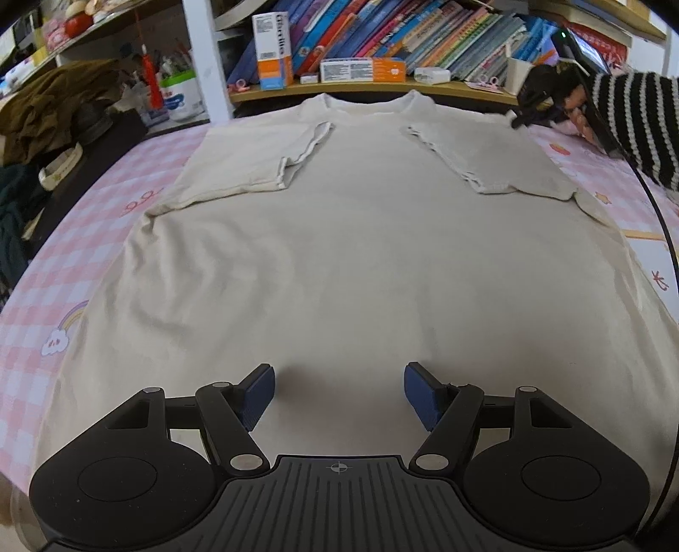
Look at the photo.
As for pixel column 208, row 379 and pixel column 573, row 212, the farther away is pixel column 573, row 212.
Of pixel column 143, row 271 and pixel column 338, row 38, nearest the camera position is pixel column 143, row 271.
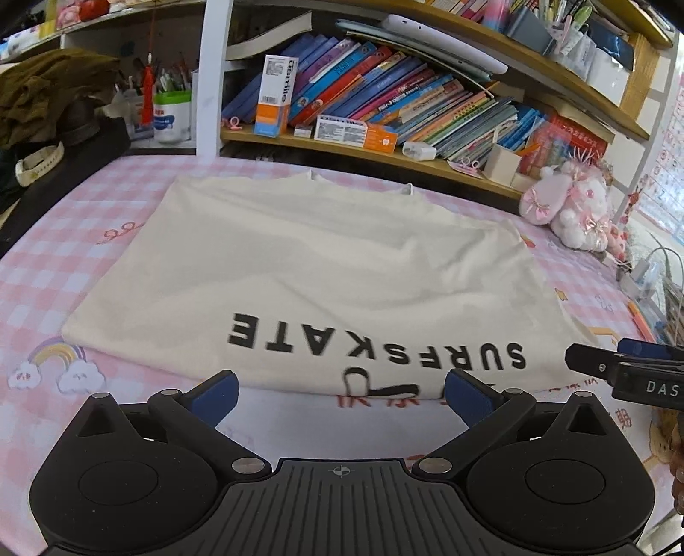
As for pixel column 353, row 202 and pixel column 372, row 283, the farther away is pixel column 353, row 202.
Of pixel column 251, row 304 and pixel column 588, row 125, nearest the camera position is pixel column 251, row 304.
